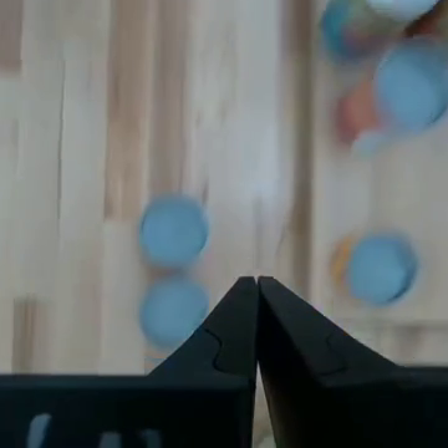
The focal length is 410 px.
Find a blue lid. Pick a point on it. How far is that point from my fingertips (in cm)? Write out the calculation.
Where the fingertips would meet: at (258, 297), depth ≈ 10.9 cm
Blue lid: at (173, 229), depth ≈ 35.8 cm
Forward = object depth - fingertip depth = 35.8 - 10.9 = 24.9 cm
Right of the fingertips ≈ -5.1 cm
Down from the fingertips ≈ -1.7 cm
Distance = √(forward² + right² + down²) = √(24.9² + (-5.1)² + (-1.7)²) = 25.5 cm
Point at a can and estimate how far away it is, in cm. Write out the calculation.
Position in the image: (397, 101)
Edges: (371, 71), (427, 127)
Apparent span = √((427 - 371)² + (127 - 71)²) = 79 px
Real span ≈ 6.0 cm
Depth = focal length × real span / apparent span = 410 × 6.0 / 79 = 31.1 cm
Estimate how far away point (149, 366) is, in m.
0.410
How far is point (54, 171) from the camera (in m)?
0.405
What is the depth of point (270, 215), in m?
0.420
